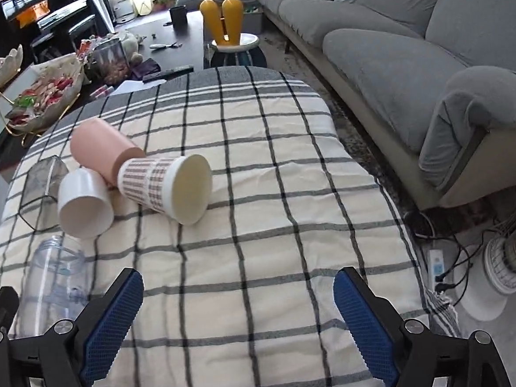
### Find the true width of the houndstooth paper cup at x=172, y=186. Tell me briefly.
roughly 5.8cm

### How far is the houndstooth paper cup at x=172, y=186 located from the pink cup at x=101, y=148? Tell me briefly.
Roughly 13.8cm.

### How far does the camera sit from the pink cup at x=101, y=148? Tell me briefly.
Estimated at 30.8cm.

